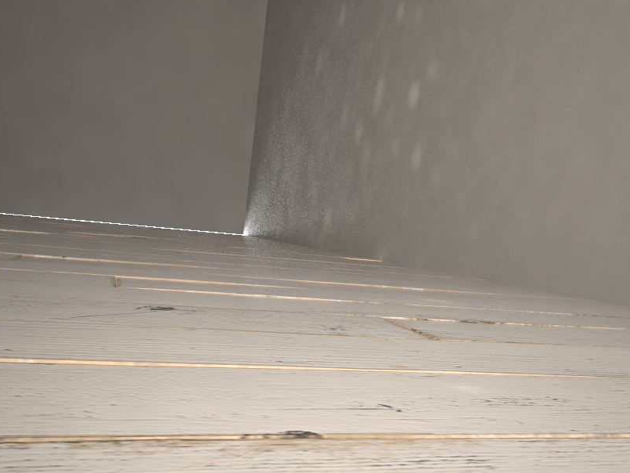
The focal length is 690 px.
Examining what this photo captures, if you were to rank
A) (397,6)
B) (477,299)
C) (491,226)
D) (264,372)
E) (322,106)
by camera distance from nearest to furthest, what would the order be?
(264,372) → (477,299) → (491,226) → (397,6) → (322,106)

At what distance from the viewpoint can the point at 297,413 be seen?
38 cm

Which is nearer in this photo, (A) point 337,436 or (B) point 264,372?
(A) point 337,436

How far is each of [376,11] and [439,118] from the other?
93cm

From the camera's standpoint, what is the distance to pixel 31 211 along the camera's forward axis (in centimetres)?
517

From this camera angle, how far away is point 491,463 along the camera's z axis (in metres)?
0.32

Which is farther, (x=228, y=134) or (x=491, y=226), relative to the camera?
(x=228, y=134)

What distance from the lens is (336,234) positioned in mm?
3307

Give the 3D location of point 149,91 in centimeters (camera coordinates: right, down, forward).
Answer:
(-129, -113, 537)

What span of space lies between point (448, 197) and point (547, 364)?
1.64 metres

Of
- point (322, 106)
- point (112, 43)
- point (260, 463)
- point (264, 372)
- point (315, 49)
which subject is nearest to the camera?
point (260, 463)

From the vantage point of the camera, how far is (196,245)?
256 centimetres

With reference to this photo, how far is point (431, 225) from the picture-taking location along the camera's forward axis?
2326 millimetres

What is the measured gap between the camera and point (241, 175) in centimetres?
559

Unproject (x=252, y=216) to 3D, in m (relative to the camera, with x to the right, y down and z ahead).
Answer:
(-0.48, -0.15, 5.30)

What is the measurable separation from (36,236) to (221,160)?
352 centimetres

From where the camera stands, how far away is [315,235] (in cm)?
365

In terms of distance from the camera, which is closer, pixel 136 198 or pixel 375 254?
pixel 375 254

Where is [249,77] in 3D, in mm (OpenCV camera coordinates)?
(-535, -1295, 5581)

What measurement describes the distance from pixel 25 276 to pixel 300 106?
3366mm

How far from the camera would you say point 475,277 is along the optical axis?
2021 mm

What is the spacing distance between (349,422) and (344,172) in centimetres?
292

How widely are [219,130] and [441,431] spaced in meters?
5.32
